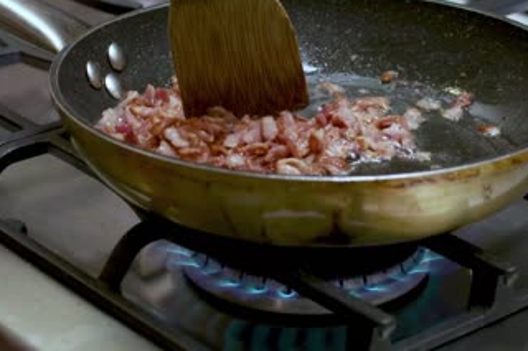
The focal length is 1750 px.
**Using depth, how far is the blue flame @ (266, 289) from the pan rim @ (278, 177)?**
About 8.2 cm.

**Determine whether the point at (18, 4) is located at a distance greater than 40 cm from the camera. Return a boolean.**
True

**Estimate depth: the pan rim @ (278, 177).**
About 69.9 cm.

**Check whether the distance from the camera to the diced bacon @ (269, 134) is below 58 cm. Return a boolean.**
False

